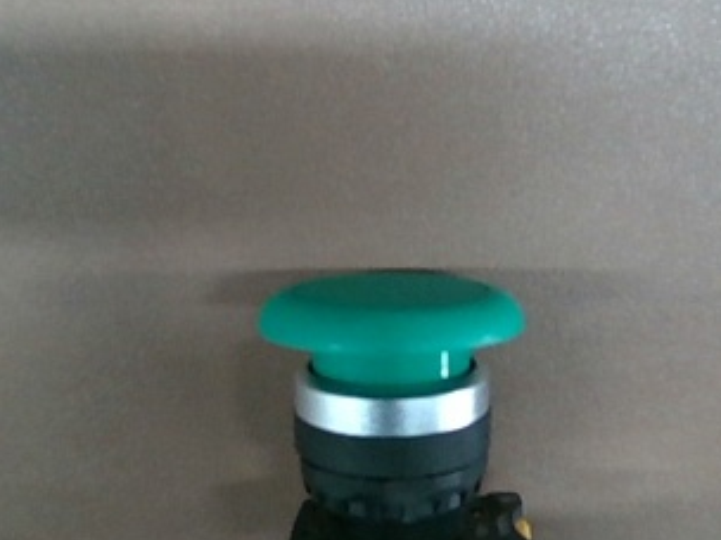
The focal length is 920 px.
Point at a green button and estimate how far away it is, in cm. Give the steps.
Position in the image: (394, 332)
Edge pixels: (262, 331), (520, 331)
Size in pixels = 520 − 262 = 258 px
Actual size ≈ 3.7 cm
Depth = focal length × actual size / size in pixels = 920 × 3.7 / 258 = 13.2 cm
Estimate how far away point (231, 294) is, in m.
0.15
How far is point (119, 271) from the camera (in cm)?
15.2
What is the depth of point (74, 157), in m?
0.15
